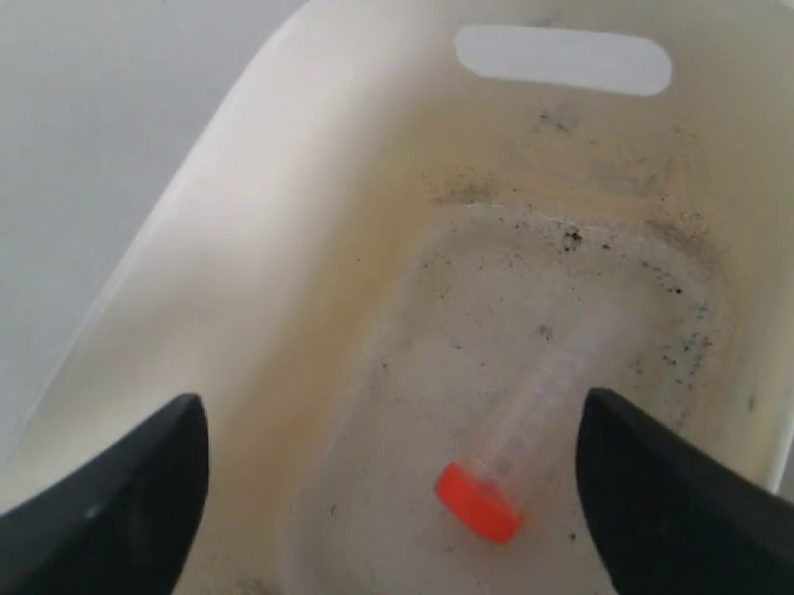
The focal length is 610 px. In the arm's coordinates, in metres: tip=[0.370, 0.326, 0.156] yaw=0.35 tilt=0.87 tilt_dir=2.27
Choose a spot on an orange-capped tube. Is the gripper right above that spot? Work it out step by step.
Orange-capped tube: at (521, 434)
Going straight down, the gripper lands at: (527, 503)
Error right in the image: about 0.000 m
Error up in the image: about 0.028 m
Image right, in the arm's axes = (cos(yaw), sin(yaw)) = (cos(0.35), sin(0.35)) = (0.939, 0.343)
Image up, in the arm's axes = (-sin(yaw), cos(yaw)) = (-0.343, 0.939)
Move = error right * image right + error up * image up = 0.000 * (0.939, 0.343) + 0.028 * (-0.343, 0.939) = (-0.010, 0.026) m
Target = tip + move = (0.370, 0.326) + (-0.010, 0.026) = (0.360, 0.352) m
Distance to move = sqrt((-0.010)^2 + 0.026^2) = 0.028 m
Lined up (within 0.02 m)? 0.028 >= 0.02, so no
